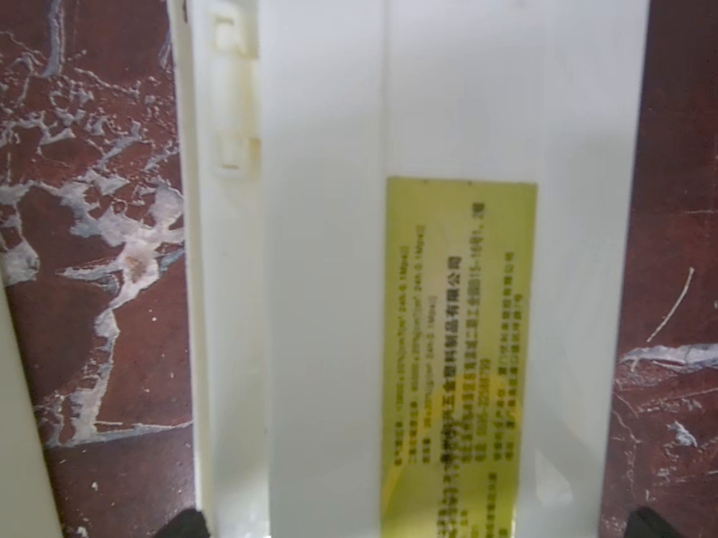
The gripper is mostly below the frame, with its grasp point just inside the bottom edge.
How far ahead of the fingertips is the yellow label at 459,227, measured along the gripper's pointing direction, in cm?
Around 1.4 cm
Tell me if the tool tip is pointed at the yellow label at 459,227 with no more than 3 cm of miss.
Nope
